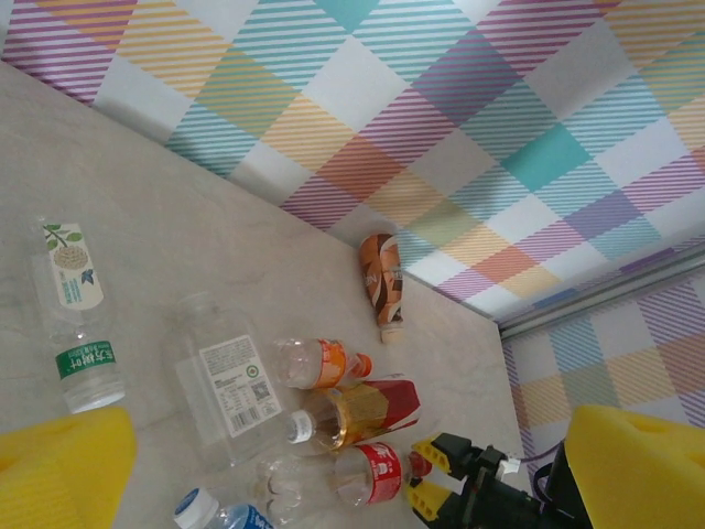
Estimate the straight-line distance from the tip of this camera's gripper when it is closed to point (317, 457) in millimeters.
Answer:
436

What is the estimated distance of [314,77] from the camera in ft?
1.560

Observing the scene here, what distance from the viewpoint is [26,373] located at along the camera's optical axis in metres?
0.344

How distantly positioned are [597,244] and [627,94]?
30.2 cm

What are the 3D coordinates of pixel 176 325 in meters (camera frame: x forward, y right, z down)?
(0.447, -0.175, 0.062)

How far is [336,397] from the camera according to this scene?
0.473 meters

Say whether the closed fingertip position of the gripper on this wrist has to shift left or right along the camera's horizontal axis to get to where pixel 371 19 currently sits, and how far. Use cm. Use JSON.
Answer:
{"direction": "right", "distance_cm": 2.4}

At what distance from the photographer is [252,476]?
43.1 centimetres

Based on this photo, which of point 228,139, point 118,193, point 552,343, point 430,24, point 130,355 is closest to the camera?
point 130,355

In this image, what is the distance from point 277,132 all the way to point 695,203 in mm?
629

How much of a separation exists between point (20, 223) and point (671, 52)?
670 mm

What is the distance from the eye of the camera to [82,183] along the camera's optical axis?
1.460ft

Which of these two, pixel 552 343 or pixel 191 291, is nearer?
pixel 191 291

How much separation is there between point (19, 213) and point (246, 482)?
0.331m

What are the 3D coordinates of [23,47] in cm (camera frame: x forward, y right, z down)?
(44.3, -33.3, -22.5)

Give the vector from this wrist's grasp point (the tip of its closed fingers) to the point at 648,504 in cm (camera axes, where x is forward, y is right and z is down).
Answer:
(-2.3, 4.9, 0.4)

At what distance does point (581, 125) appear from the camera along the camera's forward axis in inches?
20.83

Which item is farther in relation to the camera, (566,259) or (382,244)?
(566,259)

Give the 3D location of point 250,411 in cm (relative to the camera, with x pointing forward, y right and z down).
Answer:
(40.4, -9.0, 13.6)

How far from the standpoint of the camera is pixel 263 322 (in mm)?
523

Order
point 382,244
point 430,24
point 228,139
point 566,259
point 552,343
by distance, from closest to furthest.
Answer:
1. point 430,24
2. point 228,139
3. point 382,244
4. point 566,259
5. point 552,343

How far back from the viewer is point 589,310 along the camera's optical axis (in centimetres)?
84.7

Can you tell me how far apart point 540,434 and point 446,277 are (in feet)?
1.214

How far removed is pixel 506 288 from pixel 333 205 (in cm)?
40.9

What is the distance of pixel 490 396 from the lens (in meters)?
0.792

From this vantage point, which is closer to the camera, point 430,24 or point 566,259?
point 430,24

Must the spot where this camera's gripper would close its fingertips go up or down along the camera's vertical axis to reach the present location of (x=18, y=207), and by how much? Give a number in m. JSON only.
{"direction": "up", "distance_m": 0.089}
